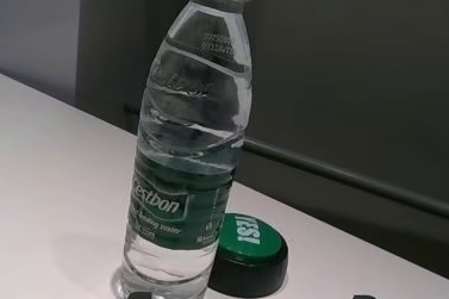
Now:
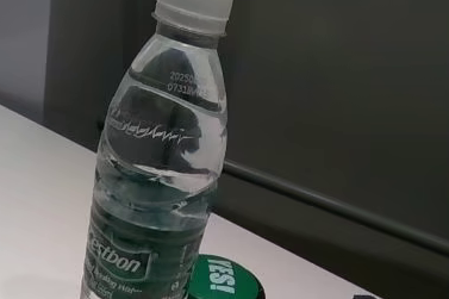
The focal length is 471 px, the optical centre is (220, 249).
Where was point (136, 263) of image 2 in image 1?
[175, 205]
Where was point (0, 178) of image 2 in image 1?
[42, 153]
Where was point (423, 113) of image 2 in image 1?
[440, 87]
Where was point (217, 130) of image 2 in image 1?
[243, 88]
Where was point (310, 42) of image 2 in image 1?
[327, 21]
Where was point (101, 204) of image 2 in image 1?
[145, 153]
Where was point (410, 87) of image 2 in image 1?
[427, 62]
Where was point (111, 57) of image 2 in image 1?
[136, 43]
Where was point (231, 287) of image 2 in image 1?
[257, 239]
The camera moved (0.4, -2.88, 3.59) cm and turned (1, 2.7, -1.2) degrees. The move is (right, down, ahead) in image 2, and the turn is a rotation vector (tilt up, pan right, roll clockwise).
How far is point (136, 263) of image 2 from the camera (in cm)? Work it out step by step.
Same point in image 1: (175, 205)
Lens distortion: small
Without the rotation = (175, 205) rotated by (-1, -2.7, 1.2) degrees = (153, 212)
Shift in y = 212 - 263 = -51 px
Pixels from centre = 212 - 249 = -37 px
Depth = (focal length · move down - pixels from centre · move ahead) / shift = (471 · (-2.88) - (-37) · 3.59) / (-51) = (-1356.48 - (-132.83)) / (-51) = -1223.65 / (-51) = 24.0 cm
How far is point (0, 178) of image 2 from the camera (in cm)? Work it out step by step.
Same point in image 1: (42, 153)
Lens distortion: small
Without the rotation = (42, 153) rotated by (-1, -2.7, 1.2) degrees = (19, 156)
Shift in y = 156 - 178 = -22 px
Pixels from centre = 156 - 249 = -93 px
Depth = (focal length · move down - pixels from centre · move ahead) / shift = (471 · (-2.88) - (-93) · 3.59) / (-22) = (-1356.48 - (-333.87)) / (-22) = -1022.61 / (-22) = 46.5 cm
